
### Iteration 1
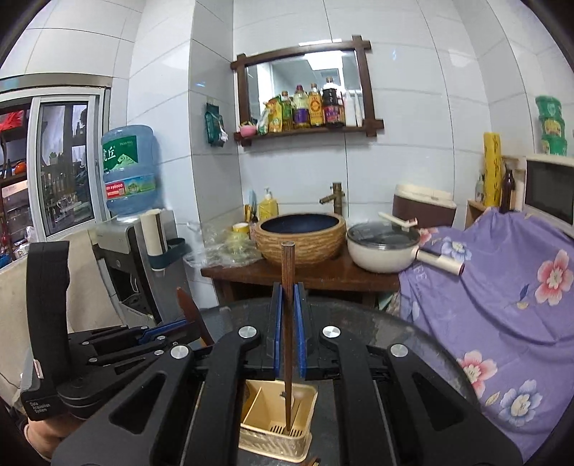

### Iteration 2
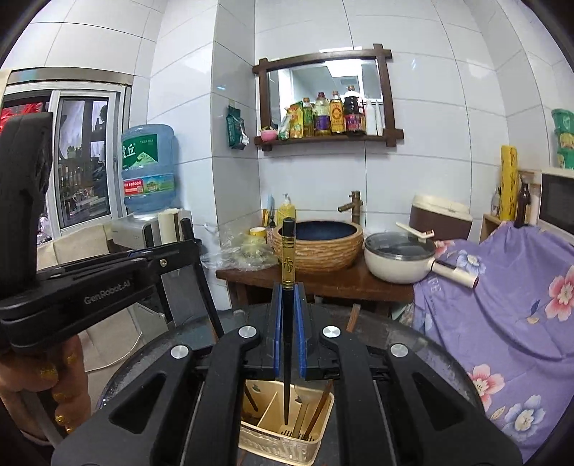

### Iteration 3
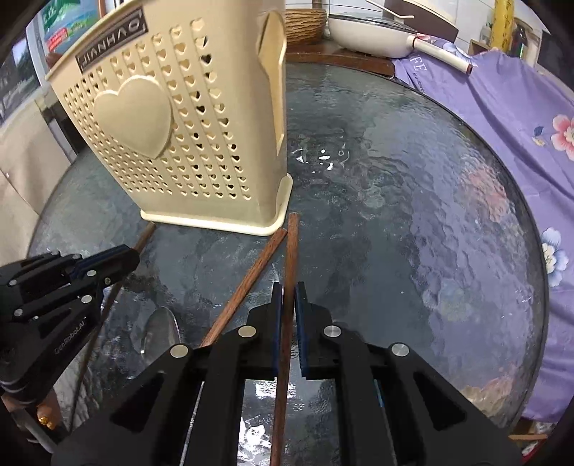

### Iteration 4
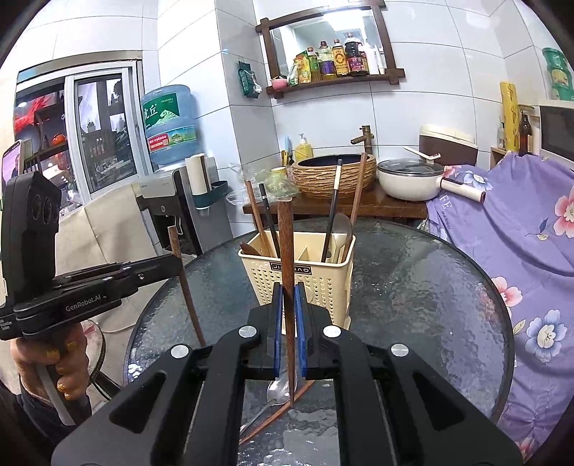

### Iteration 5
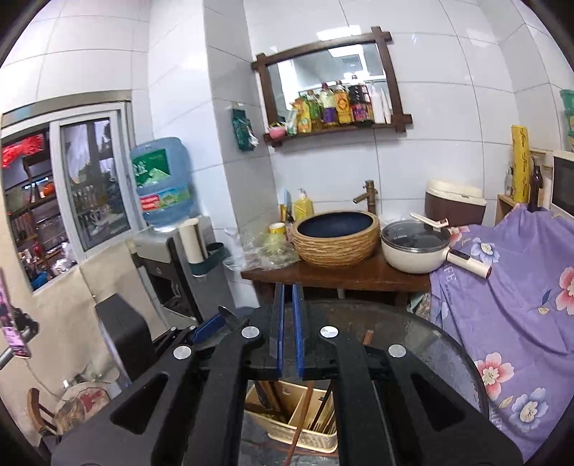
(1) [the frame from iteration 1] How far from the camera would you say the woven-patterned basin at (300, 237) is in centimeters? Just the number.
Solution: 76.6
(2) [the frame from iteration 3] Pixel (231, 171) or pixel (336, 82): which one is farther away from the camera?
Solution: pixel (336, 82)
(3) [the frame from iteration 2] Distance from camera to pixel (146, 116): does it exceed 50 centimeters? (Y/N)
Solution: Y
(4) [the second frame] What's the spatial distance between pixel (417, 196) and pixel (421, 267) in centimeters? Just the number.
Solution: 36.6
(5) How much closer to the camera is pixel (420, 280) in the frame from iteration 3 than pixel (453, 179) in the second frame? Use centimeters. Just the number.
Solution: 73.6
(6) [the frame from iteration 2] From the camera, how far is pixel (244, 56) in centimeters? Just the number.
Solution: 94.0
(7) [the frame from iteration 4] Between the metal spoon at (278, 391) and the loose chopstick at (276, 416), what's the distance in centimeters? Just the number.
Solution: 4.0
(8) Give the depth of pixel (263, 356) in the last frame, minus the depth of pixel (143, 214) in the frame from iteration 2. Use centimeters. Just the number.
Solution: -75.8
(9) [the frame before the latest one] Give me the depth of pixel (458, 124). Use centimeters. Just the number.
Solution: 79.0
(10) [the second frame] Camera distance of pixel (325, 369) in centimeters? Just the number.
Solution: 6.5
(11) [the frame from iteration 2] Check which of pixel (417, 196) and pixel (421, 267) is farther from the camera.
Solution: pixel (417, 196)
